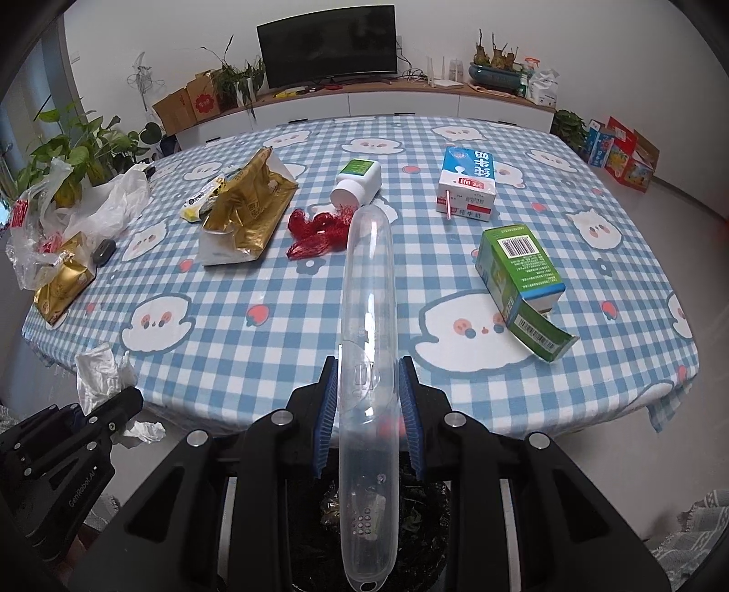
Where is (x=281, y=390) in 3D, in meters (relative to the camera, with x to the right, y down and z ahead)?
(-0.071, 0.073, 0.203)

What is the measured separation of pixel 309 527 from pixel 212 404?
1.304 ft

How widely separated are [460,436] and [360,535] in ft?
0.243

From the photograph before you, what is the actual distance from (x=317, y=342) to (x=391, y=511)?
0.151 meters

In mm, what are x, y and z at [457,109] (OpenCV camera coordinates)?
(450, -982, 1189)

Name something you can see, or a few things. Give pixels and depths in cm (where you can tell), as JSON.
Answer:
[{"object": "gold bag", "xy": [246, 213], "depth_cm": 28.8}, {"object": "table", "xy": [318, 318], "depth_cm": 23.9}, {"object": "clear tube", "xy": [368, 328]}]

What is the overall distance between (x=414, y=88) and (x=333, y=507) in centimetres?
166.2

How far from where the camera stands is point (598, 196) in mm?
346

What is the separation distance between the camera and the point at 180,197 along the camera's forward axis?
1.321 ft

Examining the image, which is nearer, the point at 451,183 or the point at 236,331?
the point at 236,331

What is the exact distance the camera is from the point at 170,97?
98.4cm

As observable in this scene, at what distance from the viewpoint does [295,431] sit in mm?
71

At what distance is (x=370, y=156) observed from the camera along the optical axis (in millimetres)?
409

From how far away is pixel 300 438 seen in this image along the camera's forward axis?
7.0cm

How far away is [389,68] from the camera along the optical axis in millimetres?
1145

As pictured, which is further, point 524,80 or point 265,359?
point 524,80

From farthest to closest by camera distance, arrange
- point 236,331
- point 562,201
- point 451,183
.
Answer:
point 562,201 > point 451,183 > point 236,331

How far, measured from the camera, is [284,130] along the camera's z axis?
52.7cm
